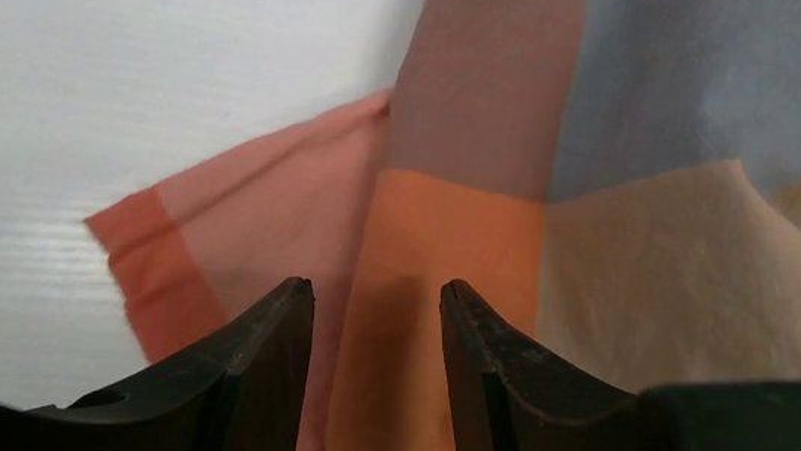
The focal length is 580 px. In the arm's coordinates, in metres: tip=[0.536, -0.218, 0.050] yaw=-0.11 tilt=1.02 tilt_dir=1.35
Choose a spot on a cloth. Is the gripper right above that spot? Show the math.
Cloth: at (614, 139)
Going straight down, the gripper lands at: (372, 289)
Error right in the image: about 0.066 m
Error up in the image: about 0.040 m
Image right, in the arm's axes = (cos(yaw), sin(yaw)) = (cos(-0.11), sin(-0.11)) = (0.994, -0.110)
Image up, in the arm's axes = (-sin(yaw), cos(yaw)) = (0.110, 0.994)
Move = error right * image right + error up * image up = 0.066 * (0.994, -0.110) + 0.040 * (0.110, 0.994) = (0.070, 0.033) m
Target = tip + move = (0.536, -0.218) + (0.070, 0.033) = (0.606, -0.185) m
Distance to move = sqrt(0.070^2 + 0.033^2) = 0.077 m
Lined up (within 0.02 m)? 0.077 >= 0.02, so no
